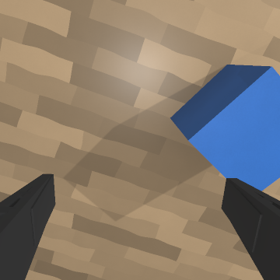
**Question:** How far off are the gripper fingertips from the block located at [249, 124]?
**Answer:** 3.1 in.

